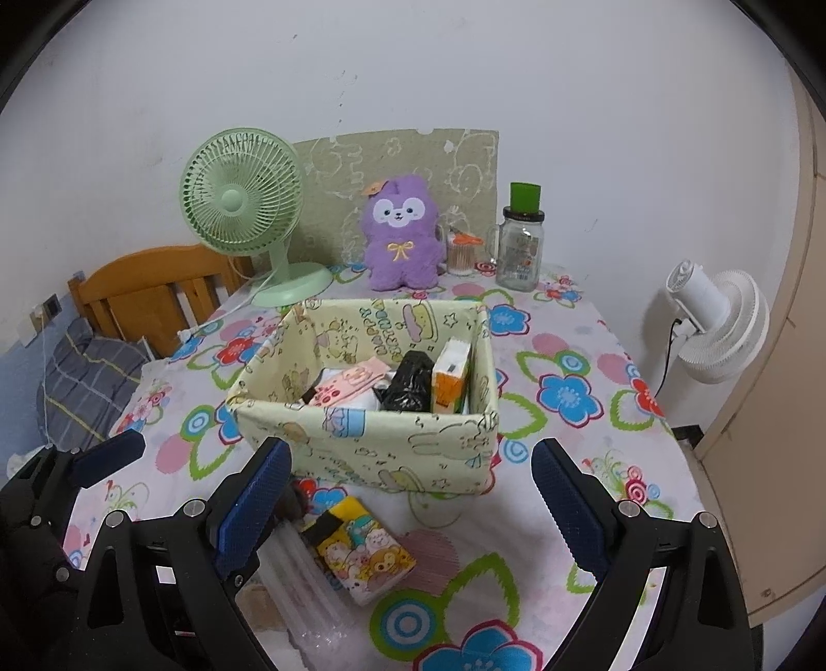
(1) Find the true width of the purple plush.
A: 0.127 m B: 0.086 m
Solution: A: 0.127 m
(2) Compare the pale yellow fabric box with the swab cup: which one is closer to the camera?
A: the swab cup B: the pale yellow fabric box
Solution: B: the pale yellow fabric box
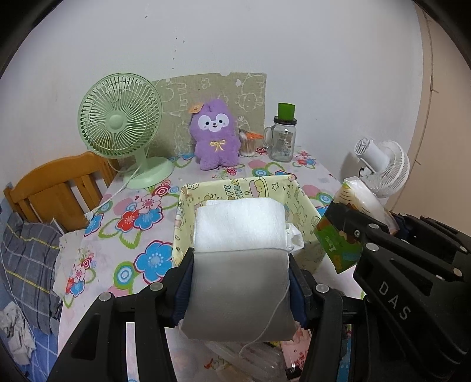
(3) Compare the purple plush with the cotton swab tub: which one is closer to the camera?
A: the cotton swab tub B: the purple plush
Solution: B: the purple plush
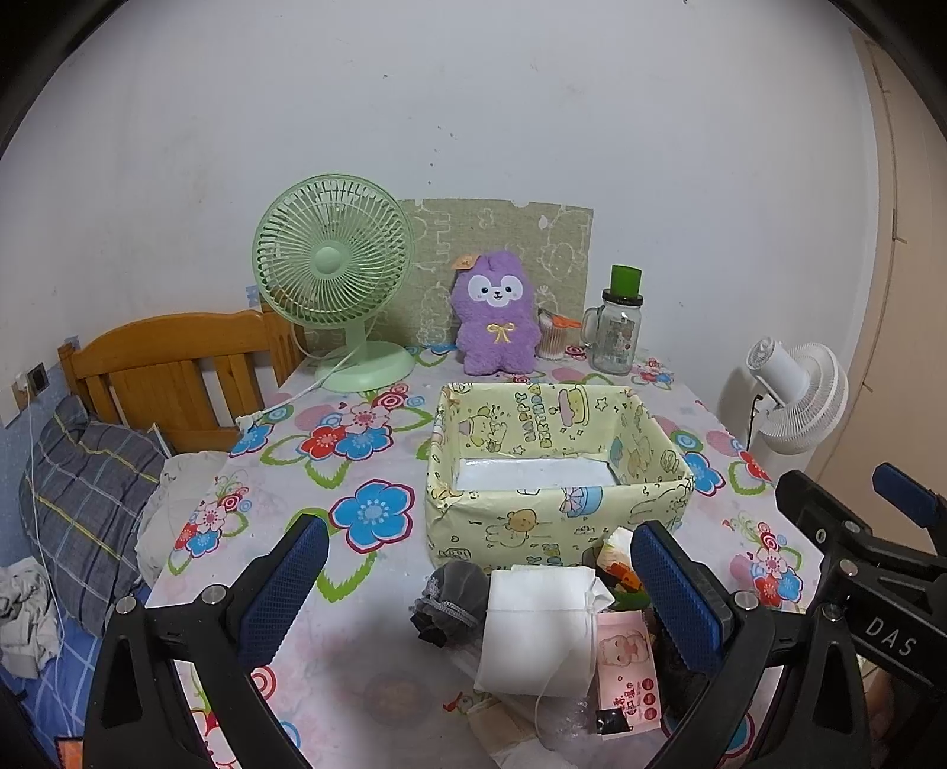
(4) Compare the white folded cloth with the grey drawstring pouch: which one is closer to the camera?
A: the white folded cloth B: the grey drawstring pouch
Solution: A: the white folded cloth
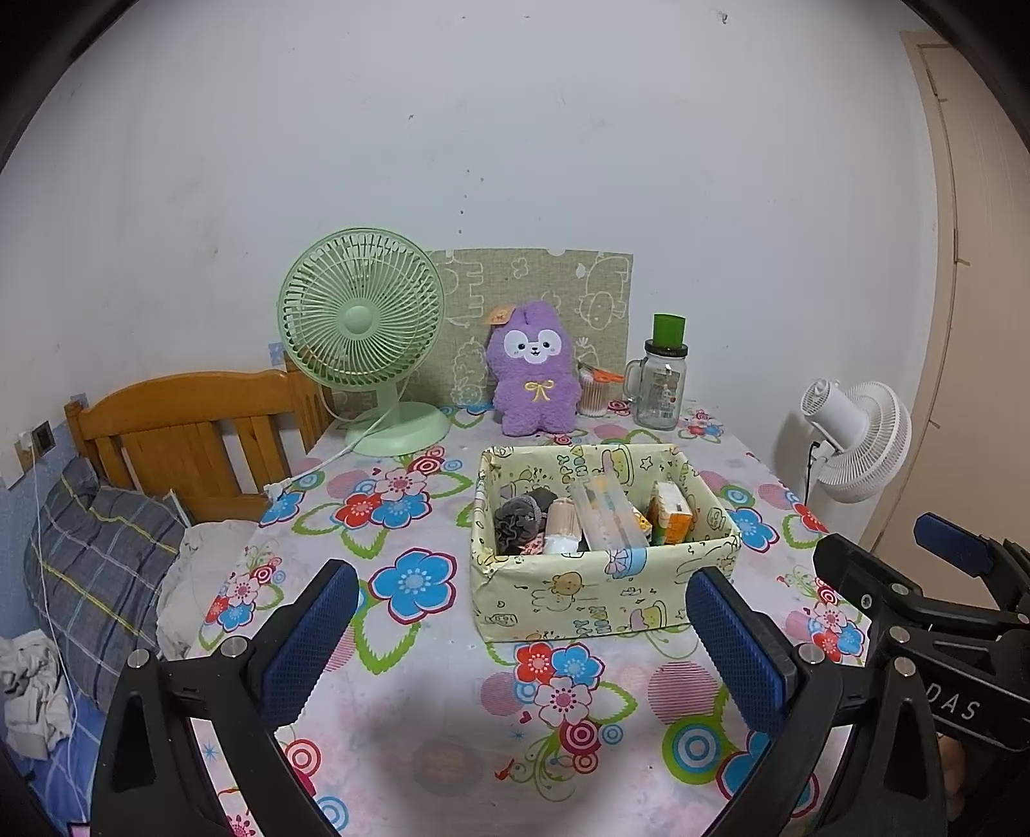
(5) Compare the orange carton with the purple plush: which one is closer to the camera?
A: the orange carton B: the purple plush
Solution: A: the orange carton
